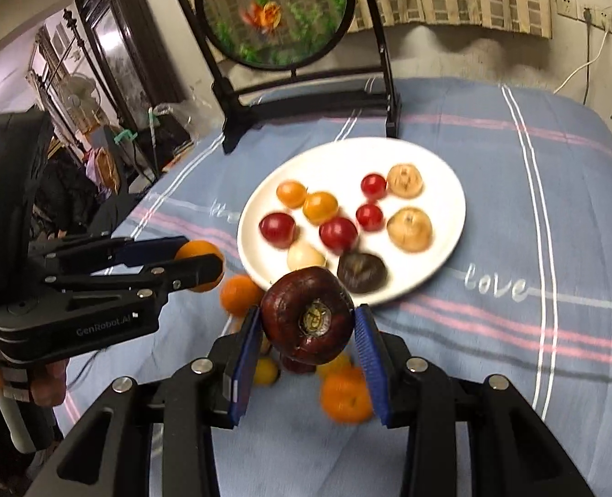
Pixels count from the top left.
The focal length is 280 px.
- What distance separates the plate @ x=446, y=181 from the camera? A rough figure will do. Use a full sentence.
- In this image, the depth of the plate @ x=446, y=181 is roughly 28 centimetres.
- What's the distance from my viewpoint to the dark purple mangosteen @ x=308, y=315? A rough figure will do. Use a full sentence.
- The picture puts the dark purple mangosteen @ x=308, y=315 at a depth of 11 centimetres.
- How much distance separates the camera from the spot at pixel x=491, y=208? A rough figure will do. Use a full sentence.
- In this image, the depth of the spot at pixel x=491, y=208 is roughly 26 centimetres.
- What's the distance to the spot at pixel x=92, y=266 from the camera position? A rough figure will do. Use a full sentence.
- The picture puts the spot at pixel x=92, y=266 at a depth of 15 centimetres.
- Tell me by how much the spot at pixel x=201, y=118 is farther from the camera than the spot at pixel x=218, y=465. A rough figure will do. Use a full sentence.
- The depth gap between the spot at pixel x=218, y=465 and the farther spot at pixel x=201, y=118 is 98 centimetres.
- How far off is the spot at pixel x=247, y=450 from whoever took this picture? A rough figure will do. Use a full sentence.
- Looking through the camera, the spot at pixel x=247, y=450 is about 19 centimetres away.
